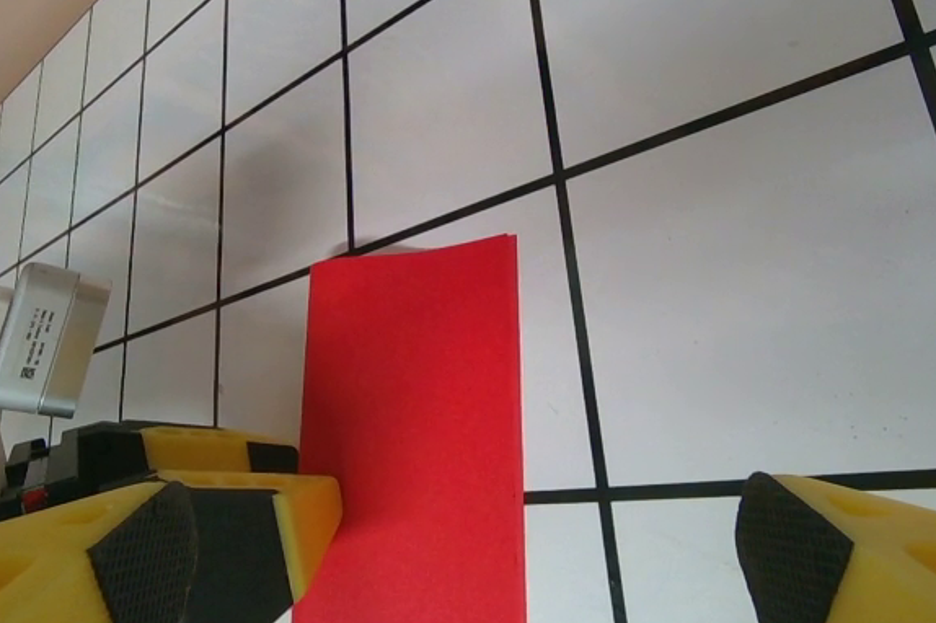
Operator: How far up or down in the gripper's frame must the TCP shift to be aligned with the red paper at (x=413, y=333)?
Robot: 0.05 m down
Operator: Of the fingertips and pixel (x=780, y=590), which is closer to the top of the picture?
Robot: The fingertips
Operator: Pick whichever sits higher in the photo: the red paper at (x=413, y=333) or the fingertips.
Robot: The red paper at (x=413, y=333)
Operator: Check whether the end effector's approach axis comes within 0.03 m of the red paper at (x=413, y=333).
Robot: No
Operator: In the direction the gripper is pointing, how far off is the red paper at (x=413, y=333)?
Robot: 0.14 m
